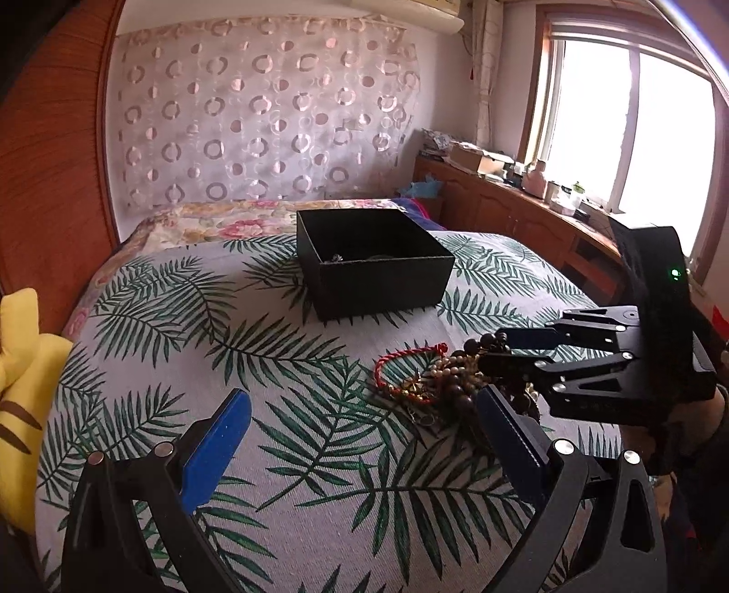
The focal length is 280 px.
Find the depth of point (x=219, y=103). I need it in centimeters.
approx. 131.9 centimeters

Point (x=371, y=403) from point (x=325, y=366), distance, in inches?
approx. 1.8 inches

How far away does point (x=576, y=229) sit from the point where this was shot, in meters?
approx. 1.003 meters

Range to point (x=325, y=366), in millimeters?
approx. 203 millimeters

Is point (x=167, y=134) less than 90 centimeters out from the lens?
no

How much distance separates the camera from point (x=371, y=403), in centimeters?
approx. 18.2 centimeters

